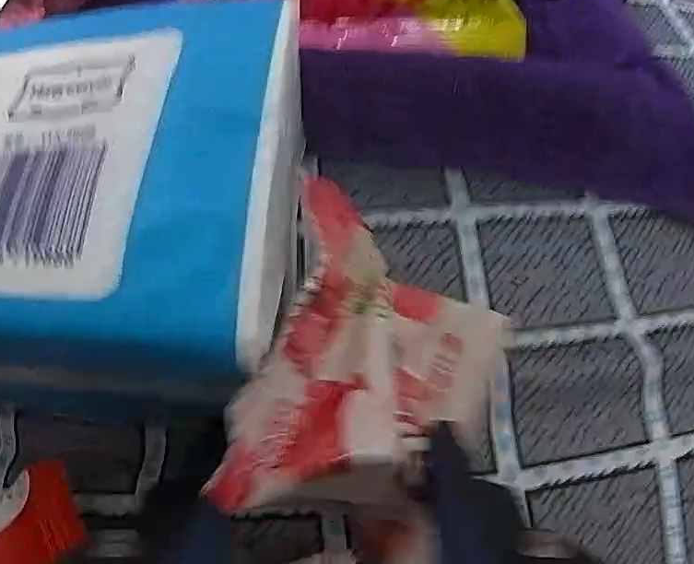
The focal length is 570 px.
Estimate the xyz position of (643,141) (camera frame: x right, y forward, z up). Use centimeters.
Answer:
(8.6, 14.5, 4.1)

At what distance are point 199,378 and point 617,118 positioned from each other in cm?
12.9

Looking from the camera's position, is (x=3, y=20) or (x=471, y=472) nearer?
(x=471, y=472)

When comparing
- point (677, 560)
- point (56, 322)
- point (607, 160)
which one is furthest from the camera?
point (607, 160)

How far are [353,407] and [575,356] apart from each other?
7.3cm

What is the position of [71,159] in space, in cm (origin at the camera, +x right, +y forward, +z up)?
(-5.1, 9.5, 2.3)

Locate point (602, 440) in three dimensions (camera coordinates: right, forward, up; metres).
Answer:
(0.064, 0.127, -0.039)

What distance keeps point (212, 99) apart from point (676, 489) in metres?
0.14

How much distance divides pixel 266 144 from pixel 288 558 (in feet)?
0.28

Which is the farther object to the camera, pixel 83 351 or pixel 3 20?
pixel 3 20

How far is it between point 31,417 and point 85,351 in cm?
6.3

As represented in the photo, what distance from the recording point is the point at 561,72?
0.459ft

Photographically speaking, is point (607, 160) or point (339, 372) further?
point (607, 160)

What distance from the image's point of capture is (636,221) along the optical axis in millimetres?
159

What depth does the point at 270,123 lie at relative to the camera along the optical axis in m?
0.10

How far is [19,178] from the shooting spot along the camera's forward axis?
0.306 feet

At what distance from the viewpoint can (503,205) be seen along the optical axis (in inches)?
6.35

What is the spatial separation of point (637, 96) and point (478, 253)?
6.5 centimetres

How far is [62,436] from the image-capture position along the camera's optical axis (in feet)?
0.41

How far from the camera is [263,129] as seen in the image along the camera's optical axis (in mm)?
99

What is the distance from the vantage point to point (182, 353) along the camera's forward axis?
84 millimetres

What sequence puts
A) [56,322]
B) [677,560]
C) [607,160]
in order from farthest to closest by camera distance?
1. [607,160]
2. [677,560]
3. [56,322]

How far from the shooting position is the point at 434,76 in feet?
0.47
